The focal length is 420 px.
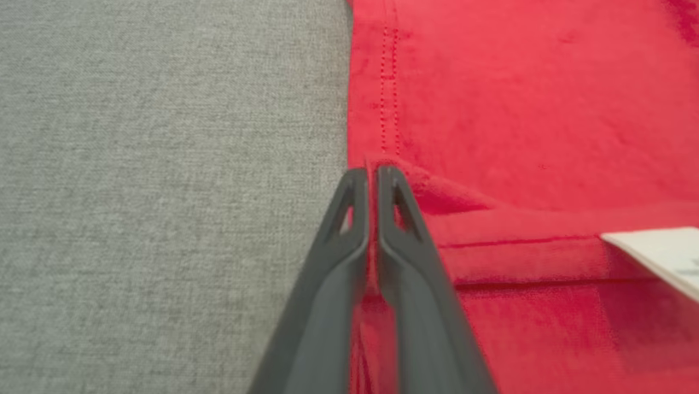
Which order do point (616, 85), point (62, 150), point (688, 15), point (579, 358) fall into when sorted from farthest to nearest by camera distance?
point (688, 15)
point (616, 85)
point (62, 150)
point (579, 358)

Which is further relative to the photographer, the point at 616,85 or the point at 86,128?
the point at 616,85

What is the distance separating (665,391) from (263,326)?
102 mm

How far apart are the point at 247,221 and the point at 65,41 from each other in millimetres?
127

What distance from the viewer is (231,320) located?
4.46 inches

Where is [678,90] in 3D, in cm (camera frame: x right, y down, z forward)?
(14.0, -4.5, 16.7)

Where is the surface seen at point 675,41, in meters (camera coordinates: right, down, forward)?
(0.156, -0.074, 0.185)

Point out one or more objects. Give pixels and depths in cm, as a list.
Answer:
- red cloth (582, 76): 17.0 cm

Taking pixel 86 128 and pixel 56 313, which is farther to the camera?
pixel 86 128

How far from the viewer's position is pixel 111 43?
6.80 inches

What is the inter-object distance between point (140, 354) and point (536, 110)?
0.153m

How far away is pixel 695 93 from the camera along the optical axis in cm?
16.5

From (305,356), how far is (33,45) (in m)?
0.190

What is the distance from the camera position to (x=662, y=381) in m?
0.104

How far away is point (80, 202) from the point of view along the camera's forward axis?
0.130 meters

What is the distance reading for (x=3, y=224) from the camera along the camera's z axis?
0.125m

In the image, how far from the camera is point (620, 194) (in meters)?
0.138

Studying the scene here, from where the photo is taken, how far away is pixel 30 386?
10.4 centimetres
